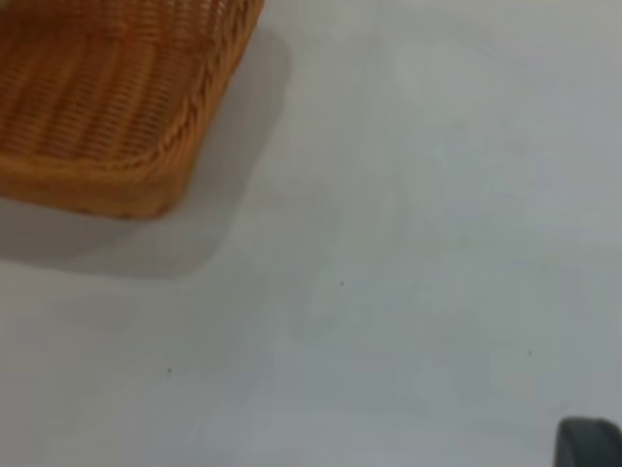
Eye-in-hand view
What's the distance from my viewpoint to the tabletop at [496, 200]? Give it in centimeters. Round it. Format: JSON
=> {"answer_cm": 51}
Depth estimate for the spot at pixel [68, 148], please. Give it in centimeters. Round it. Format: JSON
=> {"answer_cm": 53}
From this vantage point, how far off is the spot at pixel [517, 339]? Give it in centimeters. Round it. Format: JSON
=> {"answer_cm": 46}
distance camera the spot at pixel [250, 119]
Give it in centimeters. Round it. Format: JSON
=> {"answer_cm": 55}
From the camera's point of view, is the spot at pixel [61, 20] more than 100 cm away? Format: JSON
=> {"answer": false}
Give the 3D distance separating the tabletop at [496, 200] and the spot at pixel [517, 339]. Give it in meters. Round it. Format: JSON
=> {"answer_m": 0.09}
